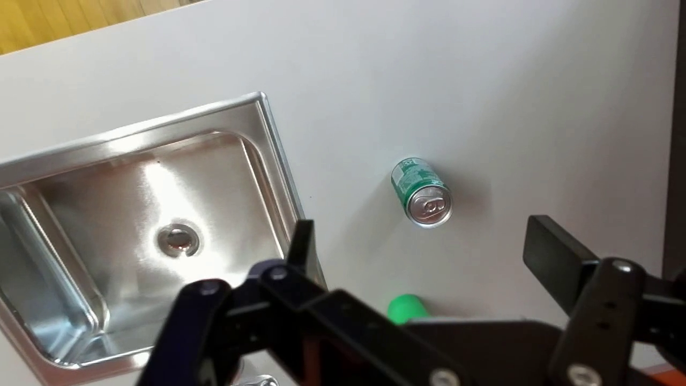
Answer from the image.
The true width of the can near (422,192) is 2.1 in.
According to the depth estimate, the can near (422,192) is 17.3 in from the camera.
